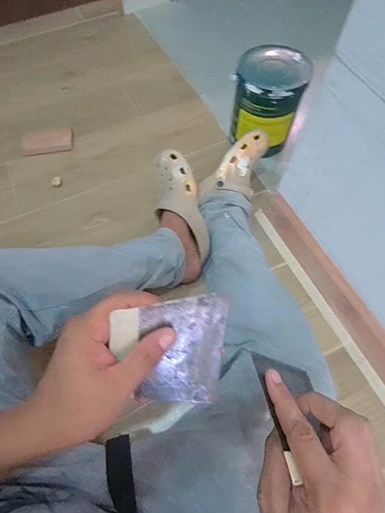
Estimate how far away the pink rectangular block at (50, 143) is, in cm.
92.1
